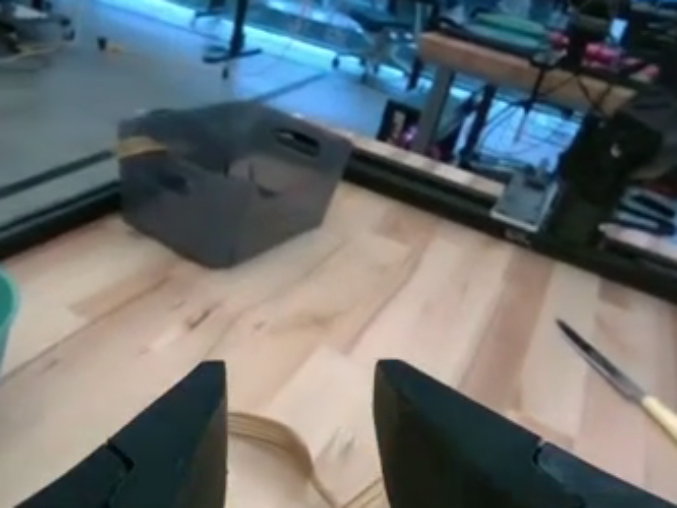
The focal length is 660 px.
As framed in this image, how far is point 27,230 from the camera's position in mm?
470

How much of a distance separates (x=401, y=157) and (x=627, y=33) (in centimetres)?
133.7

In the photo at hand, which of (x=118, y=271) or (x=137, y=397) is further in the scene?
(x=118, y=271)

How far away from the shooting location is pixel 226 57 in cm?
418.1

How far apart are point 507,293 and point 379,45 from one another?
353.0 cm

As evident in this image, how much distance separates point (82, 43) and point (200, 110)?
12.725 feet

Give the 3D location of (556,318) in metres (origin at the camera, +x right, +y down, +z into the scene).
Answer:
(0.184, 0.056, 0.600)

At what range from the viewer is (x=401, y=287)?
1.892 ft

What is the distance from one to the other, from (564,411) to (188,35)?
180.05 inches

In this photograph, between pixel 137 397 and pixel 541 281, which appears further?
pixel 541 281

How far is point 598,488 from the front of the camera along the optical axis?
2.67 inches

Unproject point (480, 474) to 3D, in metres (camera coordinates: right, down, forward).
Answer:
(0.015, 0.023, 0.071)

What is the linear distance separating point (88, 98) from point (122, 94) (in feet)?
0.750

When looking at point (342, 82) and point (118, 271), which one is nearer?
point (118, 271)

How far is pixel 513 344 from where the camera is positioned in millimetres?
541

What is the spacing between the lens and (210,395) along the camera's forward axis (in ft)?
0.287

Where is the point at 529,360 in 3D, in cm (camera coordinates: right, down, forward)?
(14.3, 8.2, 52.5)

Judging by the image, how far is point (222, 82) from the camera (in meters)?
3.910

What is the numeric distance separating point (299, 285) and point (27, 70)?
343.7cm

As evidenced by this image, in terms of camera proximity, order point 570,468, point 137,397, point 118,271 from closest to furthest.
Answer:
1. point 570,468
2. point 137,397
3. point 118,271

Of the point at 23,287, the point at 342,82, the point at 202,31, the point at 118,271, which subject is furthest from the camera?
the point at 202,31

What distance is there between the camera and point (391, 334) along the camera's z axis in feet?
1.659

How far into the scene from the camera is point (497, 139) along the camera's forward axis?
10.193 feet
